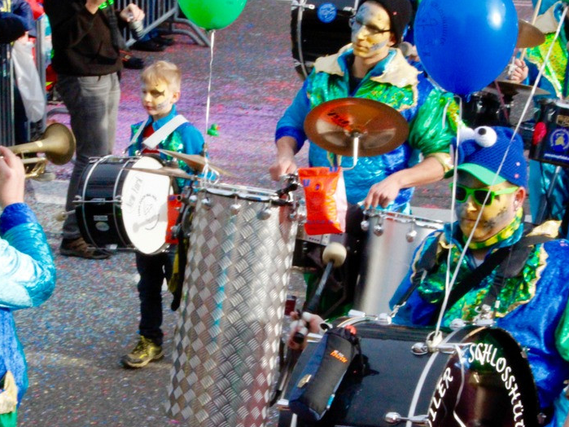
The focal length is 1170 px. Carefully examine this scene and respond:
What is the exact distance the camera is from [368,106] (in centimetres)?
476

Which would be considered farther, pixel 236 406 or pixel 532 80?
pixel 532 80

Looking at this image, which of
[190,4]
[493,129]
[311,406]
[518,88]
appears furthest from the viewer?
[518,88]

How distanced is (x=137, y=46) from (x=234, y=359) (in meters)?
8.66

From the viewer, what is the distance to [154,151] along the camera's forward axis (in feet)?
20.3

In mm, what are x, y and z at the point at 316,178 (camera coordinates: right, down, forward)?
(130, -142, 4815)

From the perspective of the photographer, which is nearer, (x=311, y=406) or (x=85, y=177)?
(x=311, y=406)

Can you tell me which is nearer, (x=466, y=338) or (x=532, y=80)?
(x=466, y=338)

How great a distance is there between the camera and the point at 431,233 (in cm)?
502

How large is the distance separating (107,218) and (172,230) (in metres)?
0.98

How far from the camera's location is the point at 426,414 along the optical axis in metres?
3.57

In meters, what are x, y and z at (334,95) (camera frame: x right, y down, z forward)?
(0.24, -0.56, 5.61)

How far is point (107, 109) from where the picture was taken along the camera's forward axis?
8.10 meters

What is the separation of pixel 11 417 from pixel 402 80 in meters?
2.74

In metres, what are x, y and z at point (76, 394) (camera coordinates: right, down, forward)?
(-1.07, 0.93, 5.94)

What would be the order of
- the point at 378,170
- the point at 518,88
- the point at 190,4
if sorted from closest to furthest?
the point at 378,170
the point at 190,4
the point at 518,88

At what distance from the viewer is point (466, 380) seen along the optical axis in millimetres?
3795

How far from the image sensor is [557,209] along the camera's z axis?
6598mm

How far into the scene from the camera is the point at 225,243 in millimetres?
4469

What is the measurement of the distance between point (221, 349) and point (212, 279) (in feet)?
0.89

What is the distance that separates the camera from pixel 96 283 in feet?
24.3

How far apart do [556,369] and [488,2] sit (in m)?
1.71

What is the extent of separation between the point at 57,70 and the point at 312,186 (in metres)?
3.76
